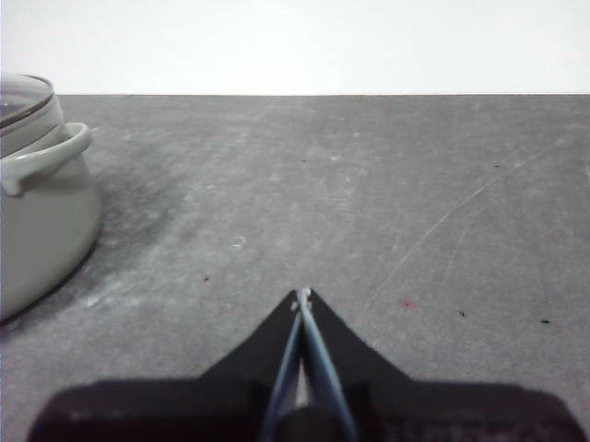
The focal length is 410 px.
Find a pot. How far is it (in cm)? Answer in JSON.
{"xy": [37, 221], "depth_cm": 28.9}
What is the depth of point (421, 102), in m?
0.685
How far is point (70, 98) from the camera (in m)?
0.844
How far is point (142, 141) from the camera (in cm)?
61.3
